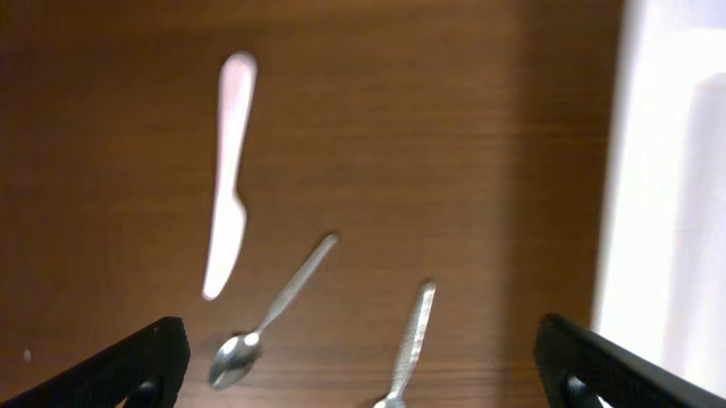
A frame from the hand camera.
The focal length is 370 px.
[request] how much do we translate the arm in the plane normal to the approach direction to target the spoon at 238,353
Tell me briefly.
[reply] Approximately 9.6 cm to the left and 15.3 cm down.
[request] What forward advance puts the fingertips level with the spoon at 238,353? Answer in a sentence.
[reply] That'd be 13.1 cm.
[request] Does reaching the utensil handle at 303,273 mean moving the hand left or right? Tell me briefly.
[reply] Going by the photo, left.
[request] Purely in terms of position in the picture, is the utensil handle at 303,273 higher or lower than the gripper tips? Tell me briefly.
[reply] In the picture, the utensil handle at 303,273 appears higher than the gripper tips.
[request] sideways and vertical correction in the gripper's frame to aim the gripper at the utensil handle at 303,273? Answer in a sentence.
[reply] To line the gripper up with the utensil handle at 303,273 in its own frame, it should move 4.4 cm to the left and 8.9 cm down.
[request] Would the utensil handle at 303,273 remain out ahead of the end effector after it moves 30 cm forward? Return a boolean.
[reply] false
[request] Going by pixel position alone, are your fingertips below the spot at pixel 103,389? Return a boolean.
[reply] False.
